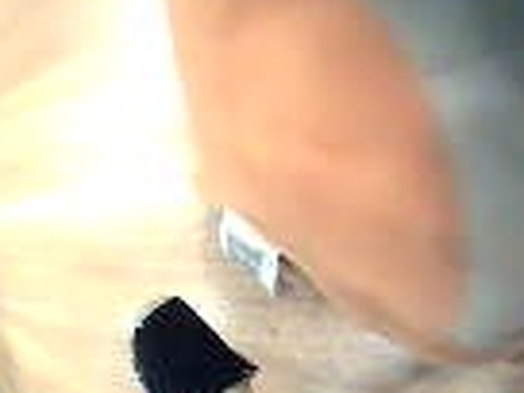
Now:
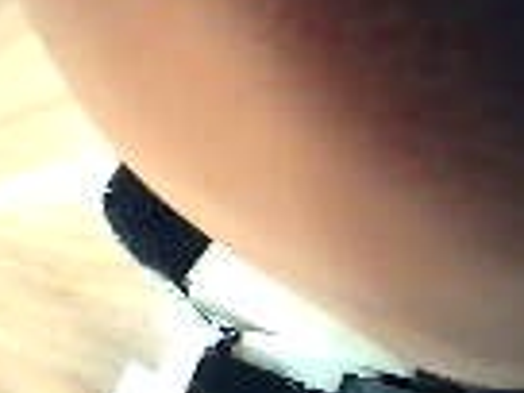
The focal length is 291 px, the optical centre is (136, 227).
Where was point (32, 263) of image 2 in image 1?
[100, 253]
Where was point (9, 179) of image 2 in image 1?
[83, 189]
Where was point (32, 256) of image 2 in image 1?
[100, 247]
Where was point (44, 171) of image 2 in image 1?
[116, 184]
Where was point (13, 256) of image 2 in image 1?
[81, 248]
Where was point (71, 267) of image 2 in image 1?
[135, 252]
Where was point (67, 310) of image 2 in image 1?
[128, 285]
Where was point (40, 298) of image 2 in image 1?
[104, 279]
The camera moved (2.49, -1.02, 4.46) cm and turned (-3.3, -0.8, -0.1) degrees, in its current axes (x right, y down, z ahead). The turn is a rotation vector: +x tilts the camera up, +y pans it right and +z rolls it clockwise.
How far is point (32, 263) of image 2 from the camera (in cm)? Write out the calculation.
Match in image 1: (100, 253)
Lens distortion: small
Corrected for the turn = (100, 253) rotated by (3.3, 0.8, 0.1) degrees = (104, 236)
Shift in x = 104 - 32 = 72 px
Pixels from centre = 104 - 136 = -32 px
Depth = (focal length * move right - pixels from centre * move ahead) / shift = (291 * 2.49 - (-32) * 4.46) / 72 = (724.59 - (-142.72)) / 72 = 867.31 / 72 = 12.0 cm
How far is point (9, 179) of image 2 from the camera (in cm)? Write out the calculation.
Match in image 1: (83, 189)
Lens distortion: too large to triangulate
Depth ≈ 11.3 cm
